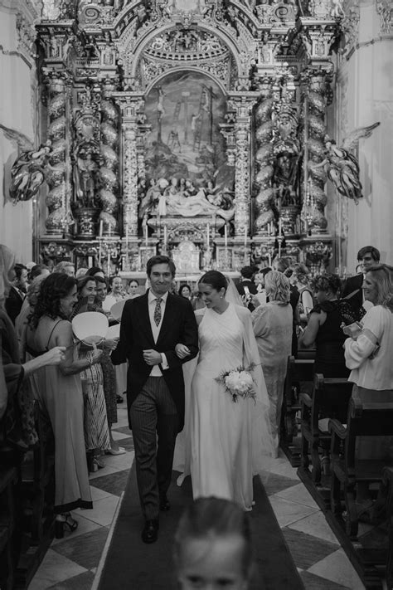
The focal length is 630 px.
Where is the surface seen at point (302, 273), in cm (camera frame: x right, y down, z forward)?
(166, -34, 988)

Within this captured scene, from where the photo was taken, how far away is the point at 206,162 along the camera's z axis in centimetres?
1800

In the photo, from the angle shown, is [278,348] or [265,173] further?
[265,173]

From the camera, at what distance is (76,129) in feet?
56.3

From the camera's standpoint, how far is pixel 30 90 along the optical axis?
50.3 ft

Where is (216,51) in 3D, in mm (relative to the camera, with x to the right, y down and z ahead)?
(574, -6893, 17828)

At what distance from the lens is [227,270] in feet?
55.9

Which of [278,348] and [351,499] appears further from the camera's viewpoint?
[278,348]

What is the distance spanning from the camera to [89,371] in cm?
589

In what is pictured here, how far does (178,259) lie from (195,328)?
1246 cm

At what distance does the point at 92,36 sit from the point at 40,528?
52.0ft

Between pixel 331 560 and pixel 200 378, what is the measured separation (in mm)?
1606

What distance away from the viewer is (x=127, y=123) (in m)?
17.5

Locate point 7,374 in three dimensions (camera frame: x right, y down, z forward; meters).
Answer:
(-0.98, 0.41, 3.27)

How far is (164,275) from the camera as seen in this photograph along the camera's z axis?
464 cm

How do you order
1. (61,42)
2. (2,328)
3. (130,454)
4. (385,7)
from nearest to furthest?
(2,328) → (130,454) → (385,7) → (61,42)

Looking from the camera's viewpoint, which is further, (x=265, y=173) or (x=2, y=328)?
(x=265, y=173)

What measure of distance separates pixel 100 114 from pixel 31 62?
2.63 metres

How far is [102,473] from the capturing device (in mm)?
6086

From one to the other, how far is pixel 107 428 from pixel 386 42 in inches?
433

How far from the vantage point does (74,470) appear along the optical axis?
4.45m

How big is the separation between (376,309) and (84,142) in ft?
45.8

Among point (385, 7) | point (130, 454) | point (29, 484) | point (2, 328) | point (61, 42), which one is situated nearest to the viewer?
point (2, 328)
